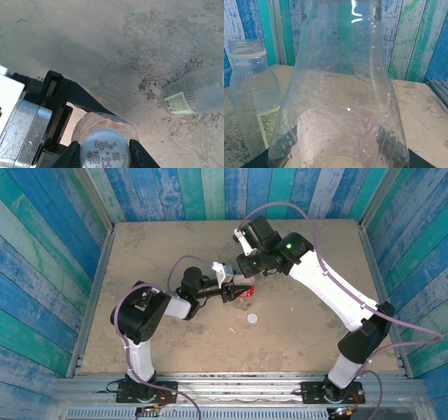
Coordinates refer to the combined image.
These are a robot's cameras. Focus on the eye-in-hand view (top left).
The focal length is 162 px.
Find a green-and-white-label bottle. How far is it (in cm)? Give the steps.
Pixel: (201, 95)
Opposite edges: (194, 71), (209, 112)
Apparent size = sqrt((209 - 194)^2 + (112 - 71)^2) = 44 px
Physical size: about 5.9 cm
Distance from the camera = focal length * physical size / apparent size = 162 * 5.9 / 44 = 21.7 cm
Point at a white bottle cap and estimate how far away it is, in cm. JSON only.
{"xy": [105, 162], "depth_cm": 9.0}
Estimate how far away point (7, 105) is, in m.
0.103
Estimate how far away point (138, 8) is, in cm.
38.8
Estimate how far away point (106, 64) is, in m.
0.367
